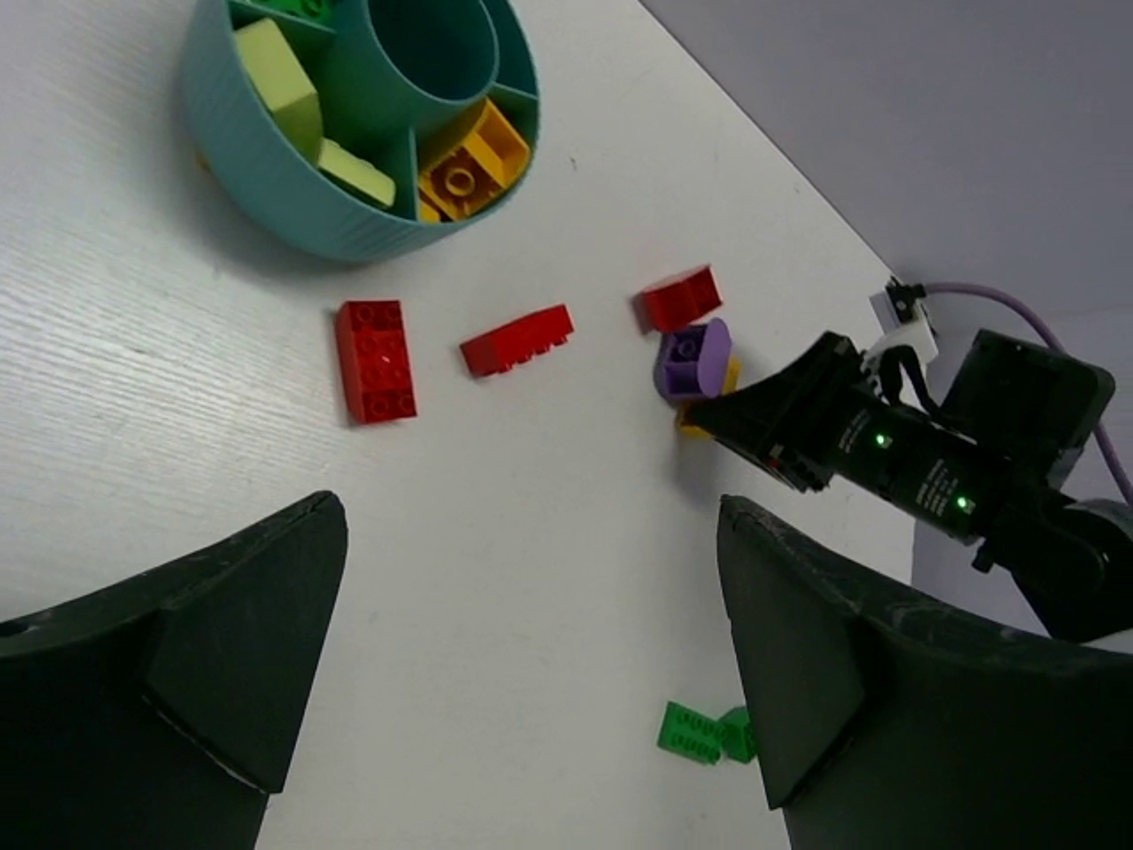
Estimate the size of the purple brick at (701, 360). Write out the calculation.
Real size ≈ 5.7 cm
Endpoints: (657, 367), (728, 356)
Size in the image = √((728 − 657)² + (367 − 356)²) = 72 px
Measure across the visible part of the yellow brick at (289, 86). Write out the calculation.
Real size ≈ 2.0 cm
Endpoints: (263, 102), (307, 77)
Size in the image = √((307 − 263)² + (102 − 77)²) = 51 px
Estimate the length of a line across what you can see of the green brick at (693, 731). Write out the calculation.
Real size ≈ 3.3 cm
Endpoints: (684, 757), (700, 713)
Size in the image = √((700 − 684)² + (757 − 713)²) = 47 px
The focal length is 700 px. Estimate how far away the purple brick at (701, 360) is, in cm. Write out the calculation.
Depth = focal length × real size / size in the image = 700 × 5.7 / 72 = 55.4 cm
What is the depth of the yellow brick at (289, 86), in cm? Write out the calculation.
Depth = focal length × real size / size in the image = 700 × 2.0 / 51 = 27.5 cm
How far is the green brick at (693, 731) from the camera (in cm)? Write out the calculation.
Depth = focal length × real size / size in the image = 700 × 3.3 / 47 = 49.1 cm
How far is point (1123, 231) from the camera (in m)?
0.673
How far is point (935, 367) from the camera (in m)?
0.908
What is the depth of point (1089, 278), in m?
0.750
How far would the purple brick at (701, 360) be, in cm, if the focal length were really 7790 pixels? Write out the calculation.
Depth = focal length × real size / size in the image = 7790 × 5.7 / 72 = 616.7 cm
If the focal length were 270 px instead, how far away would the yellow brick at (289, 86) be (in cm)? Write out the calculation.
Depth = focal length × real size / size in the image = 270 × 2.0 / 51 = 10.6 cm
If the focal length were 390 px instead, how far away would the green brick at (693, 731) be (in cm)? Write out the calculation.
Depth = focal length × real size / size in the image = 390 × 3.3 / 47 = 27.4 cm
